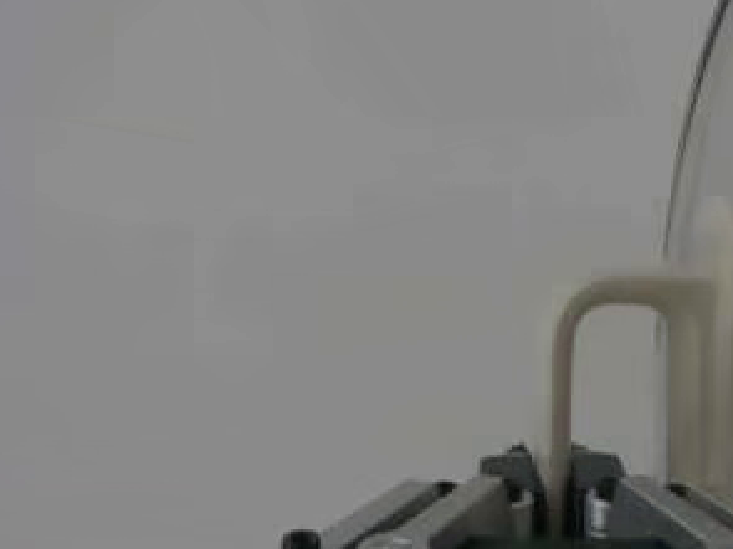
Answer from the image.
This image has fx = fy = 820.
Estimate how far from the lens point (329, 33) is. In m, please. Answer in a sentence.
The range from the camera to point (329, 33) is 0.586 meters.
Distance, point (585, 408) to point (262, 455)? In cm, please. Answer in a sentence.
The vector from point (585, 408) to point (262, 455) has a length of 24.8 centimeters.
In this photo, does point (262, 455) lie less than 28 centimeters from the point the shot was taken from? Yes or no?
no
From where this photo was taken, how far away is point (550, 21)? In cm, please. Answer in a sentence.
The camera sees point (550, 21) at a depth of 54.5 centimeters.
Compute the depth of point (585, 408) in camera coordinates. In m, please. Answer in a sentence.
In this image, the depth of point (585, 408) is roughly 0.579 meters.
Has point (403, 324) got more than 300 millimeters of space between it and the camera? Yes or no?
yes
